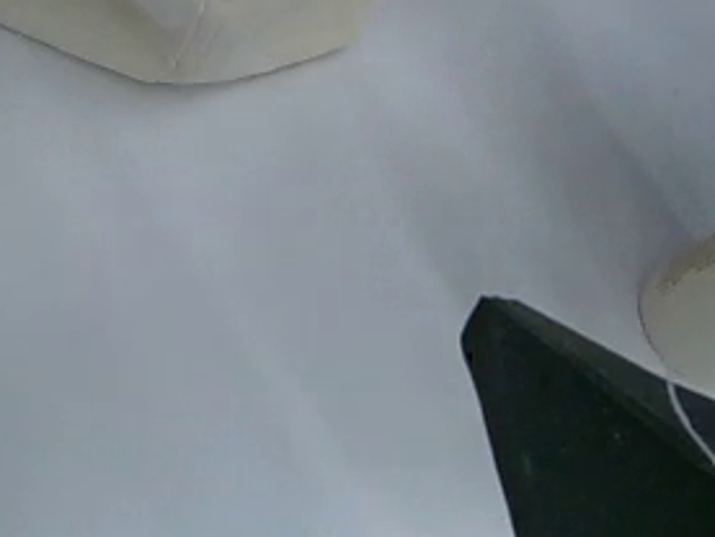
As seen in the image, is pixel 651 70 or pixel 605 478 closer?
pixel 605 478

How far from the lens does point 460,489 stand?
460 millimetres

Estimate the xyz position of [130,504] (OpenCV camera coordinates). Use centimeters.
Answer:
(-9.0, 9.3, 39.4)

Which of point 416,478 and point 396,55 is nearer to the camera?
point 416,478

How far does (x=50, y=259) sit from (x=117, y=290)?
0.03 meters

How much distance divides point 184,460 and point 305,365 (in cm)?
7.1

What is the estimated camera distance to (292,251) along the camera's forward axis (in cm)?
46.7

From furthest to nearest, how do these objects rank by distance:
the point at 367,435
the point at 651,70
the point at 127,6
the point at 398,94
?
the point at 651,70, the point at 398,94, the point at 367,435, the point at 127,6

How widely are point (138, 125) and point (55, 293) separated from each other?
9.3cm

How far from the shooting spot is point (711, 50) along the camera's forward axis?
0.64 m

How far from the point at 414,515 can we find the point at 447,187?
16.5cm

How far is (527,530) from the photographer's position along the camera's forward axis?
13.7cm

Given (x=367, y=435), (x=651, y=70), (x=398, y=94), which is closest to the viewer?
(x=367, y=435)

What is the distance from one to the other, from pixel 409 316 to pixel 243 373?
8.8 cm

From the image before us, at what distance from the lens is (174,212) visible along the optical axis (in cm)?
44.9

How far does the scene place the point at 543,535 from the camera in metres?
0.13

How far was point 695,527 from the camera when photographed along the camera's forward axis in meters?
0.09

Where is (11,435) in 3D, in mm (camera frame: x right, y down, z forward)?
(-135, 65, 383)

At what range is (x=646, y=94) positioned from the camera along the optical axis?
23.79 inches

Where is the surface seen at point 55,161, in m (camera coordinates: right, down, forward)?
(-0.134, -0.047, 0.432)

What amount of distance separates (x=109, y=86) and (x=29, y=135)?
1.88 inches

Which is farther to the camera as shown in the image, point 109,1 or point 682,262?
point 682,262

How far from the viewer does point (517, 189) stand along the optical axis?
0.54m
